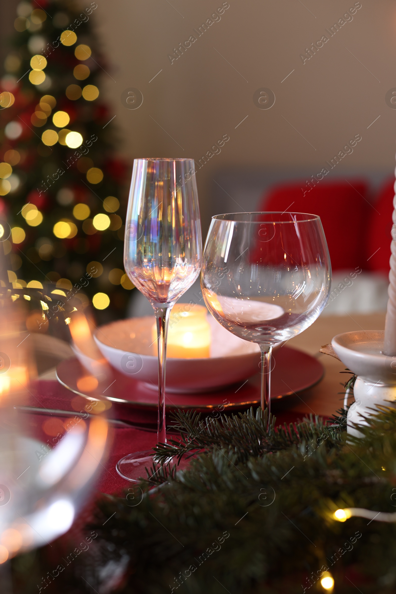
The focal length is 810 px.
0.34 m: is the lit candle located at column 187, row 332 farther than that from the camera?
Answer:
Yes
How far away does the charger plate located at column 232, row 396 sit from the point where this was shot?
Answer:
Roughly 0.767 m from the viewpoint.
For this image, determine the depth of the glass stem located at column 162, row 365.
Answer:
0.679 m.
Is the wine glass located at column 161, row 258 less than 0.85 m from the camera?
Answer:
Yes
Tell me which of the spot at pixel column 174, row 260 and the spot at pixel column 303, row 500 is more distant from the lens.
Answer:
The spot at pixel column 174, row 260, by depth.
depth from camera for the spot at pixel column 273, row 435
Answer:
The depth is 0.563 m.
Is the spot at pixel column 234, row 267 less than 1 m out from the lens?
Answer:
Yes
